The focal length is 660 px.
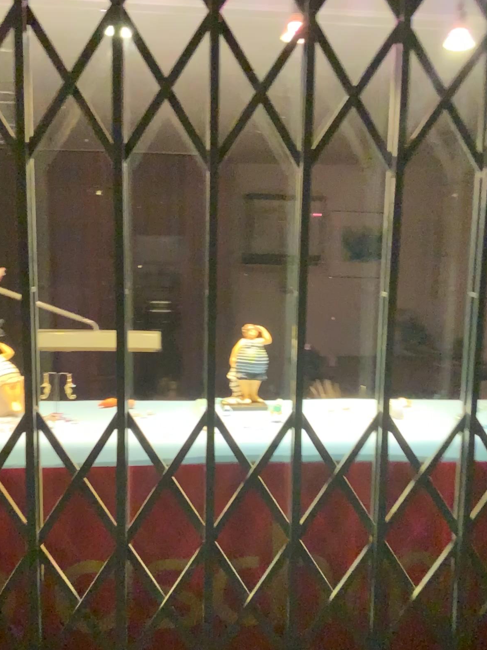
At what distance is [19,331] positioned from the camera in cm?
100

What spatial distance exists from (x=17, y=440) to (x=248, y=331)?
570 mm

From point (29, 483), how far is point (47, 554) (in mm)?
133

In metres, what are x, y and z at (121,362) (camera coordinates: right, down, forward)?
(-0.19, 0.06, 1.02)

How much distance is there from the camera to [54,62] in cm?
107

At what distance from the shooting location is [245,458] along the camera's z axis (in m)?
1.16

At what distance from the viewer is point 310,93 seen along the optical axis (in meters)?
1.08

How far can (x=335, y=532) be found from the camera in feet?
3.94

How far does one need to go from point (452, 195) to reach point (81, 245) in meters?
2.56

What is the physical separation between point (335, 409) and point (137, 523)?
0.44 meters

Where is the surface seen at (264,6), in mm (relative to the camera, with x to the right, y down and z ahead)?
(57, -866, 1805)

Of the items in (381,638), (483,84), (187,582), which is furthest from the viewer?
(483,84)

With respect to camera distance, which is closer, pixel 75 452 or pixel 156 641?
pixel 75 452

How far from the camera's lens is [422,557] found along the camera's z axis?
1240 millimetres

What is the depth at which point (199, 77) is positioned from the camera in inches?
95.8

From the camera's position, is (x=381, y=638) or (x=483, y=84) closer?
(x=381, y=638)

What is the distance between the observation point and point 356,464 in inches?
48.9

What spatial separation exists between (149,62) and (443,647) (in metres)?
1.17

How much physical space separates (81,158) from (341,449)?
3321 millimetres

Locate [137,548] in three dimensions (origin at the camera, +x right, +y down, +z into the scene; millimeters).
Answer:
(-191, 403, 1188)

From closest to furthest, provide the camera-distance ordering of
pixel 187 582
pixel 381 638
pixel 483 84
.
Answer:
pixel 187 582, pixel 381 638, pixel 483 84

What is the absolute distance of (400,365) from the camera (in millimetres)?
4307
